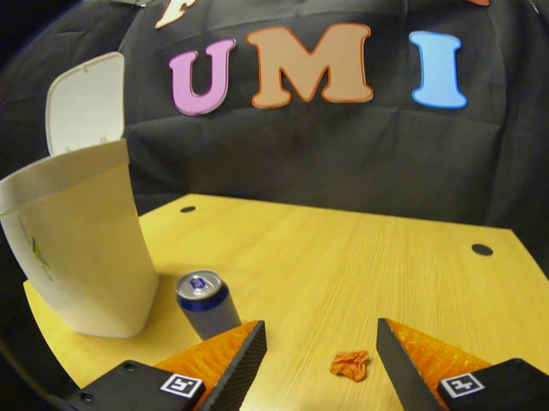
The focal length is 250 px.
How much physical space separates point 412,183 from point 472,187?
0.183 m

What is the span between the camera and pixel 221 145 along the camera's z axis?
81.5 centimetres

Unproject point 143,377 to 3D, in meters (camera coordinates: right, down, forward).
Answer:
(-0.056, 0.070, 0.063)

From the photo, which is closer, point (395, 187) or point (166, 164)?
point (395, 187)

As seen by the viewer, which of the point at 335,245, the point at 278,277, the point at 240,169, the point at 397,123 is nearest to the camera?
the point at 278,277

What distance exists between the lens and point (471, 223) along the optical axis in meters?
0.571

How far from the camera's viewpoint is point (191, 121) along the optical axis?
0.824 meters

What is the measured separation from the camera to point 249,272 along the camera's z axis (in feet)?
1.314

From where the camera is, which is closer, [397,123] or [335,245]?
[335,245]

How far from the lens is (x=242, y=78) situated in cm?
71.2

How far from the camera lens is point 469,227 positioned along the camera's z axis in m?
0.489

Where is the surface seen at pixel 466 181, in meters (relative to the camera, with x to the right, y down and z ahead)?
(0.527, -0.097, 0.553)

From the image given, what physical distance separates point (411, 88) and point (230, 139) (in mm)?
573

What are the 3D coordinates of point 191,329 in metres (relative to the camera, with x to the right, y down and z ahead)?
(-0.117, 0.175, 0.278)

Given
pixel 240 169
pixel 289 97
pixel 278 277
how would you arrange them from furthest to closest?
pixel 240 169 → pixel 289 97 → pixel 278 277

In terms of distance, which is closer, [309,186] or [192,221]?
[192,221]

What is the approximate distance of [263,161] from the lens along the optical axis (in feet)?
2.571

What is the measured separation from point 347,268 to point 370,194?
37.2cm

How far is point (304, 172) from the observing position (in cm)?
74.5

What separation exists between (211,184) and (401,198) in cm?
63.0

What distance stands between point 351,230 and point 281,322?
1.025 feet

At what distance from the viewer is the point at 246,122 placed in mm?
757

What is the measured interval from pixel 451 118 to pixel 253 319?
2.341ft
